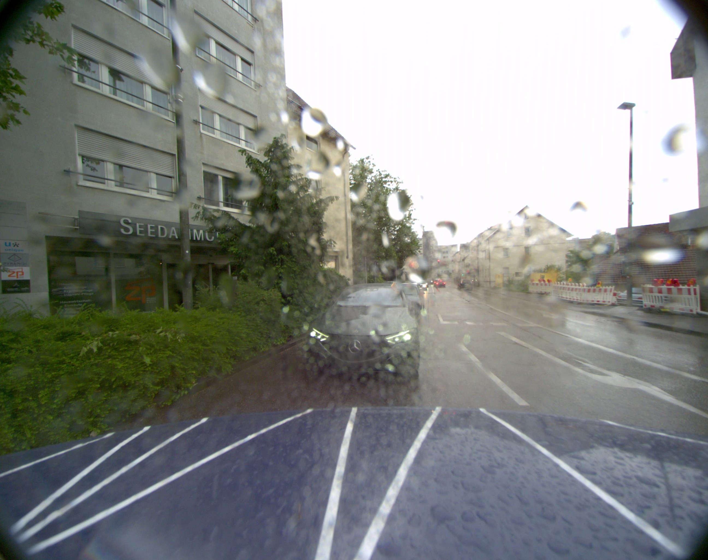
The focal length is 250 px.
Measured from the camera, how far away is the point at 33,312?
5979 millimetres

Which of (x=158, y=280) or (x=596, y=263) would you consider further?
(x=596, y=263)

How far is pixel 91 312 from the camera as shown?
8586 millimetres

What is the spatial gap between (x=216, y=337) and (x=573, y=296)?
819 inches

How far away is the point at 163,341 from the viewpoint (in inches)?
138

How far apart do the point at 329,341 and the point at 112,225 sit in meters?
7.52

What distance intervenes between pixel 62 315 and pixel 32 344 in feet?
25.7

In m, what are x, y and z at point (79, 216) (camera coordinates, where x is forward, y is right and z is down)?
(6.49, -7.20, -1.72)

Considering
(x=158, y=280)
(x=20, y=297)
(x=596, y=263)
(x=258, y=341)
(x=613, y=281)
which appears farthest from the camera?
(x=596, y=263)

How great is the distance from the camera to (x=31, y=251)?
19.6 feet

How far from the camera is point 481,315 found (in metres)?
11.9

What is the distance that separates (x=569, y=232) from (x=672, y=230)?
99.9 feet

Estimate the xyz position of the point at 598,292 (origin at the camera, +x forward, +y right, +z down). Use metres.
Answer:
(14.26, 13.94, 0.56)

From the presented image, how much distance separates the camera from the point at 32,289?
5.96m

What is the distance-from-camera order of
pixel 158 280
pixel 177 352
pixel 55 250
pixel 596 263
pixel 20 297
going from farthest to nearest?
pixel 596 263, pixel 158 280, pixel 55 250, pixel 20 297, pixel 177 352

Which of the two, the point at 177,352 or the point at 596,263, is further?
the point at 596,263

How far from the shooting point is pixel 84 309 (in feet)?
27.8

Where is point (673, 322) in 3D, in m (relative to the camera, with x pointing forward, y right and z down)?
(8.42, 10.77, 1.35)

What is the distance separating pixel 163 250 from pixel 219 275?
7.28m

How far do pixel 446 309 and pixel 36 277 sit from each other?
15489mm

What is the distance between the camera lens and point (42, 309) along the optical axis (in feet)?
19.9

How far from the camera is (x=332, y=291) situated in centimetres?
1044
